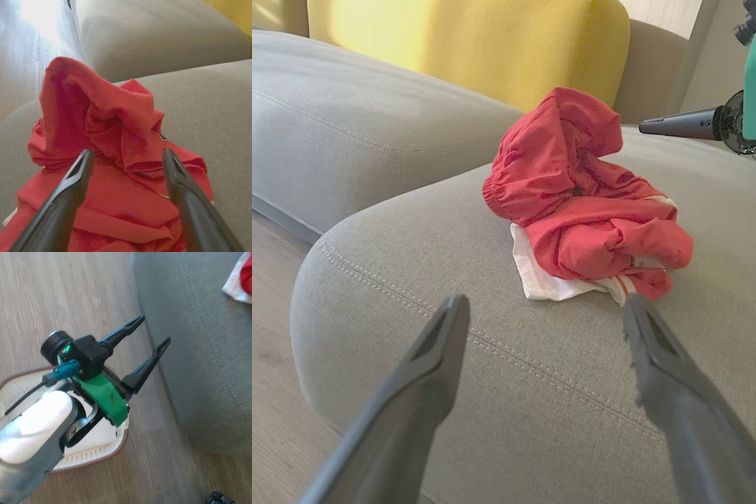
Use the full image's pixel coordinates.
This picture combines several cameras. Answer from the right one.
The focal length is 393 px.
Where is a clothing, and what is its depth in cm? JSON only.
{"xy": [582, 207], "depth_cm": 36.7}
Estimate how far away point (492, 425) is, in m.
0.322
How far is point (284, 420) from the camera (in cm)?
56.2
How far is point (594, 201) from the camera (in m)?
0.375
